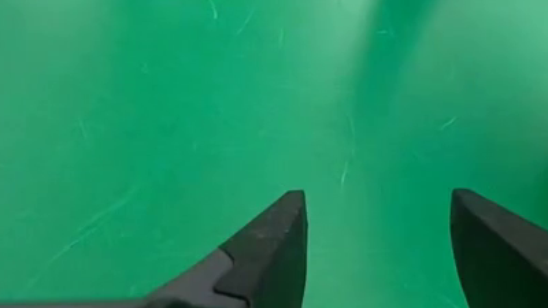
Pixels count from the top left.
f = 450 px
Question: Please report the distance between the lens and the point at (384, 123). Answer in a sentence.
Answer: Looking through the camera, the point at (384, 123) is about 30cm away.

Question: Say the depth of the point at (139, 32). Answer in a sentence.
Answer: In camera coordinates, the point at (139, 32) has a depth of 32cm.

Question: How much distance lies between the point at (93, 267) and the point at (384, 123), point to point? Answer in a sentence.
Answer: A straight line from the point at (93, 267) to the point at (384, 123) would be 19cm long.

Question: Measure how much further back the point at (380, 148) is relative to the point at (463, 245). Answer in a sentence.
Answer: The additional distance from the camera to the point at (380, 148), beyond the point at (463, 245), is 20cm.

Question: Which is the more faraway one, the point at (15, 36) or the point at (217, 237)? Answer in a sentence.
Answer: Of the point at (15, 36) and the point at (217, 237), the one farther from the camera is the point at (15, 36).

